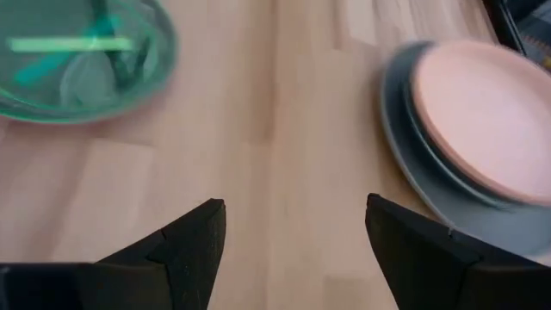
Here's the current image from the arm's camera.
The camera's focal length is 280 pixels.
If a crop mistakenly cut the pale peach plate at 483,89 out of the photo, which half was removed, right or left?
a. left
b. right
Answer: b. right
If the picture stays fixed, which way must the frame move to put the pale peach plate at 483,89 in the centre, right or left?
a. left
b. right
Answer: b. right
